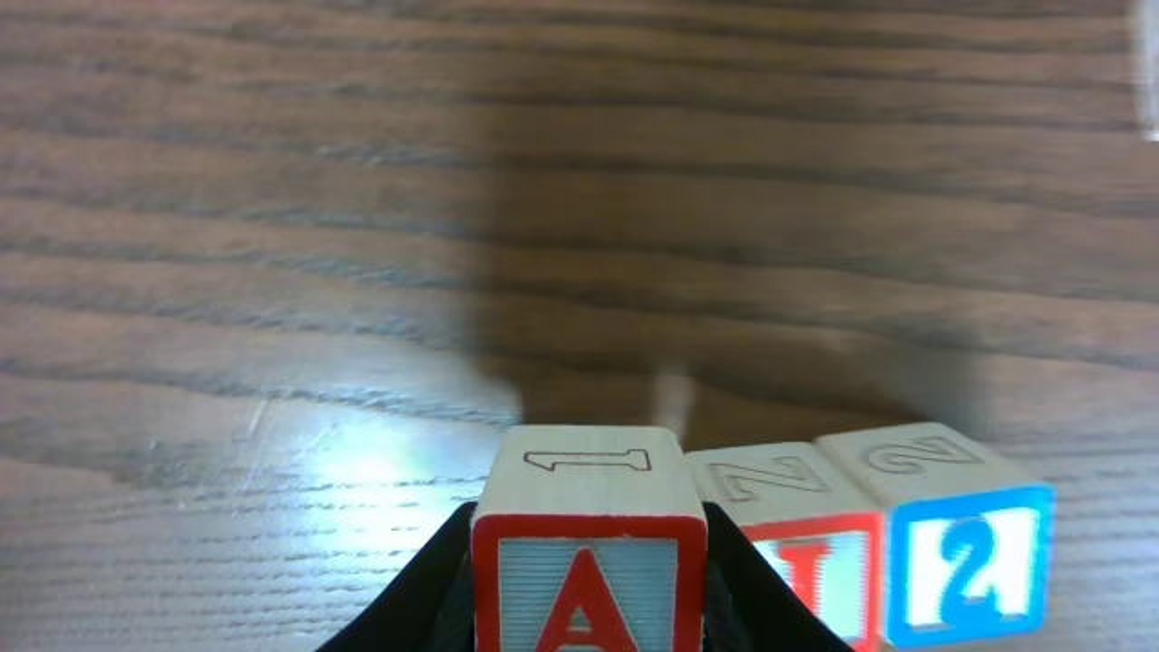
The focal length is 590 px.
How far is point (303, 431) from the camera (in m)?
0.120
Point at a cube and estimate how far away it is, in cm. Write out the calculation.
Pixel: (589, 526)
Endpoints: (471, 538), (707, 538)
Apparent size = 707 − 471 = 236 px
Actual size ≈ 3.0 cm
Depth = focal length × actual size ÷ apparent size = 590 × 3.0 ÷ 236 = 7.5 cm
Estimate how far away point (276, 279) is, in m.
0.114
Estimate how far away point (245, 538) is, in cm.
12.4
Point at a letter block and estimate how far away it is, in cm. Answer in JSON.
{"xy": [806, 517], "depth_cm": 10.0}
